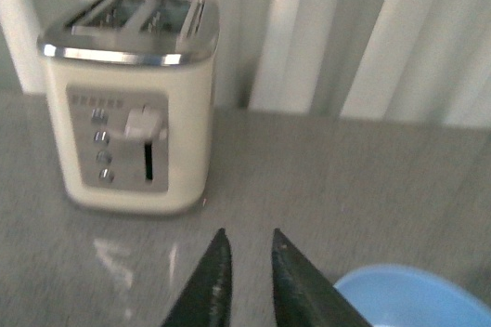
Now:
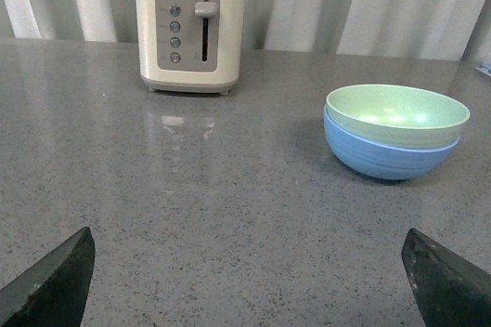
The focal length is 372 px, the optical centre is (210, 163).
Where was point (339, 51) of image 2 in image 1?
[343, 113]
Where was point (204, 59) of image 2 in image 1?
[149, 181]
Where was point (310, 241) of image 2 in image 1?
out of view
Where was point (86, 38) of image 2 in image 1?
[23, 87]
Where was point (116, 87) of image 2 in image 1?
[35, 194]
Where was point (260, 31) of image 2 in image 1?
[244, 85]
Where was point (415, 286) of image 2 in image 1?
on the gripper
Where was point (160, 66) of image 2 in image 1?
[85, 185]
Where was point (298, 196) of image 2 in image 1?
out of view
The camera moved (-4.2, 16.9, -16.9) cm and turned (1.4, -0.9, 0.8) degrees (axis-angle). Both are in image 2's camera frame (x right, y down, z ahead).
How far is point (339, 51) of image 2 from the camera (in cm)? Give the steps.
Same point in image 1: (343, 113)
Lens distortion: small
Corrected for the turn = (343, 113) rotated by (-1.4, 0.9, -0.8) degrees = (349, 120)
Parallax in y = 120 - 51 = 69 px
Pixels from centre = 120 - 163 = -43 px
Depth = (focal length · move down - pixels from centre · move ahead) / parallax = (372 · 16.9 - (-43) · (-16.9)) / 69 = (6286.8 - 726.7) / 69 = 5560.1 / 69 = 80.6 cm
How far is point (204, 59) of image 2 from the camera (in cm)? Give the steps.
Same point in image 1: (149, 181)
Lens distortion: small
Corrected for the turn = (149, 181) rotated by (-1.4, 0.9, -0.8) degrees = (155, 191)
Parallax in y = 191 - 59 = 132 px
Pixels from centre = 191 - 163 = 28 px
Depth = (focal length · move down - pixels from centre · move ahead) / parallax = (372 · 16.9 - 28 · (-16.9)) / 132 = (6286.8 - (-473.2)) / 132 = 6760 / 132 = 51.2 cm
